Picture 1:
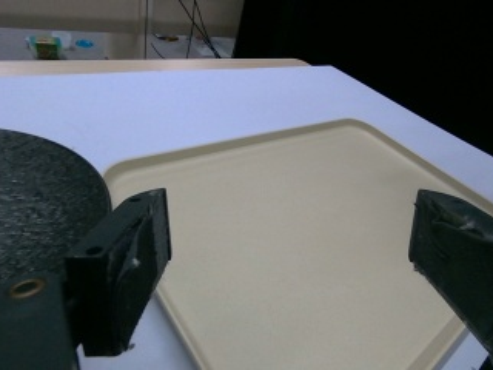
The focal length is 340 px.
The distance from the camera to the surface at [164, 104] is 42.5 cm.
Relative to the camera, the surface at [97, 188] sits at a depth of 25.5 cm.
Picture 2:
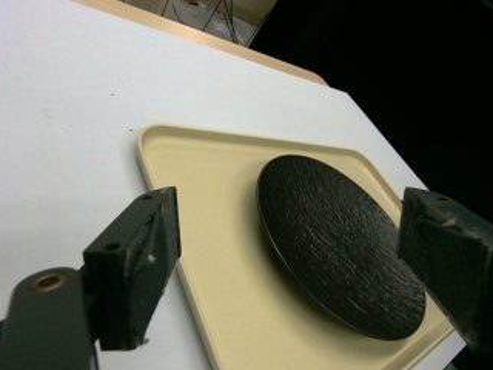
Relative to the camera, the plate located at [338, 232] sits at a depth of 34.6 cm.
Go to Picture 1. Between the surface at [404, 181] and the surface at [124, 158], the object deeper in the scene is the surface at [404, 181].
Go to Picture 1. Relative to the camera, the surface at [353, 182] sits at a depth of 38.0 cm.
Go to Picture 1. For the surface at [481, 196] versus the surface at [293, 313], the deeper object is the surface at [481, 196].
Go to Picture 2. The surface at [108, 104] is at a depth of 31.0 cm.
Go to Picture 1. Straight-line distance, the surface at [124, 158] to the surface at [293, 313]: 21.2 cm.
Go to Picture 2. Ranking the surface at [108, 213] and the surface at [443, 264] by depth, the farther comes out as the surface at [108, 213].
